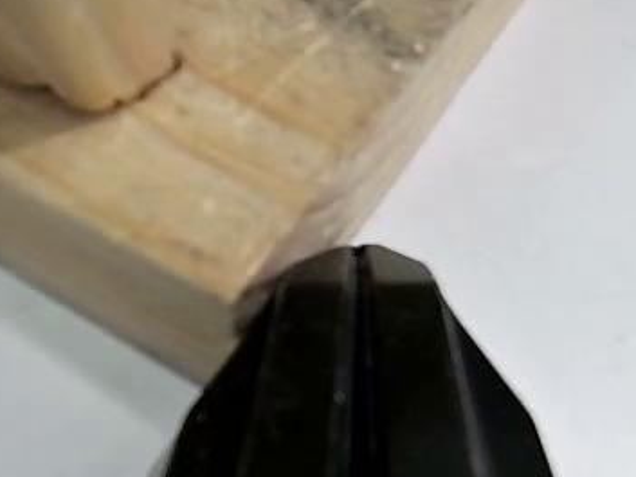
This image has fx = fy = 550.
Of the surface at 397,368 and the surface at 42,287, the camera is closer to the surface at 397,368.
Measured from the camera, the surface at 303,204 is 8.5 cm away.
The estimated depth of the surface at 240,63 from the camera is 10.4 cm.
